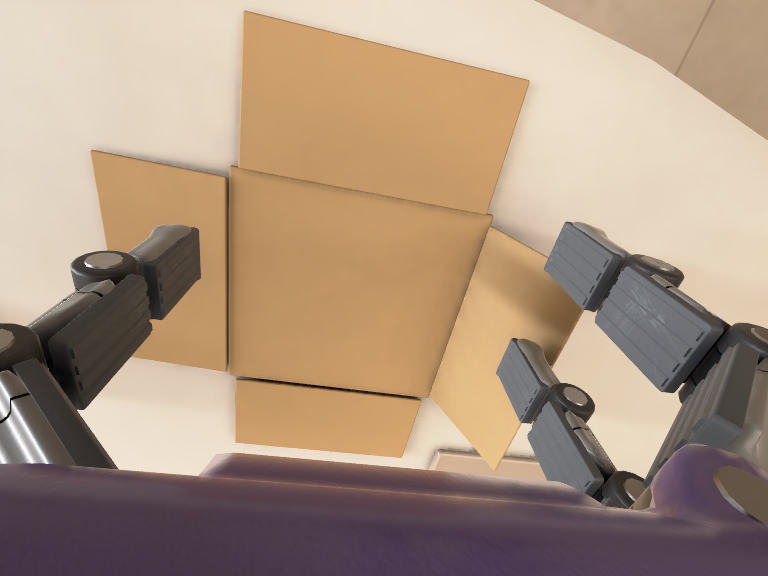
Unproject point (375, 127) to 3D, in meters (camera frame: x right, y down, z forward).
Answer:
(-0.004, -0.071, 0.166)

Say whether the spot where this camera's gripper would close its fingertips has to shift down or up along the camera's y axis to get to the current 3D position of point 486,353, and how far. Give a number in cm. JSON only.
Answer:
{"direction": "down", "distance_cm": 3.8}

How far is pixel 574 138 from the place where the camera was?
0.175 metres

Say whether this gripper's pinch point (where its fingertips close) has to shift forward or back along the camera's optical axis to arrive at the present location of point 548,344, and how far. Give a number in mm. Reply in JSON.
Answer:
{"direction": "forward", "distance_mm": 23}

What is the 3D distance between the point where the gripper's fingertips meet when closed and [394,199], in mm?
55

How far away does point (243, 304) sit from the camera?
20.9cm

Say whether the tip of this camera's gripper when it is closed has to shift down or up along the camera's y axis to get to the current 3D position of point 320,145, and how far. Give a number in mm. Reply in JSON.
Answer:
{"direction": "up", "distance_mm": 60}

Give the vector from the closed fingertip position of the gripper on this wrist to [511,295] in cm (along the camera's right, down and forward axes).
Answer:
(6.7, 0.7, 3.7)

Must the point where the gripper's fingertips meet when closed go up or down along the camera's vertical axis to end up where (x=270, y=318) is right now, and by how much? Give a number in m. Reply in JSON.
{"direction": "down", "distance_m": 0.021}

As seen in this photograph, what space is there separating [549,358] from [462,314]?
55mm

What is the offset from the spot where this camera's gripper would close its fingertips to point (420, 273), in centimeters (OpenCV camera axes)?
(2.4, -0.5, 5.7)

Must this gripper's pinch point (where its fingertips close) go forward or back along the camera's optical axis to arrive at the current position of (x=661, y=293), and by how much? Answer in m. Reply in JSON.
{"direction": "back", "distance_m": 0.053}

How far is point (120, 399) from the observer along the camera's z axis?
24.4 cm

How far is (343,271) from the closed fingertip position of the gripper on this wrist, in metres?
0.057

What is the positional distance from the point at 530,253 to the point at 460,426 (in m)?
0.114

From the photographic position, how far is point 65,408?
6.4 cm

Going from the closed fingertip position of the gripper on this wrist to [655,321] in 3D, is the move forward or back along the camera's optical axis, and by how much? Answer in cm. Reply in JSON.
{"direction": "back", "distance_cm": 5.3}

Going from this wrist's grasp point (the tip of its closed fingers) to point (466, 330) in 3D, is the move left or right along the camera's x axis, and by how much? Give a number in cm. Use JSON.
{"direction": "right", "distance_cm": 5.1}

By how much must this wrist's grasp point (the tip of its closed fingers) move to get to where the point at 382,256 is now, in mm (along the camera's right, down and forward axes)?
(4, -13, 51)

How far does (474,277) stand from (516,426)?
0.079 m
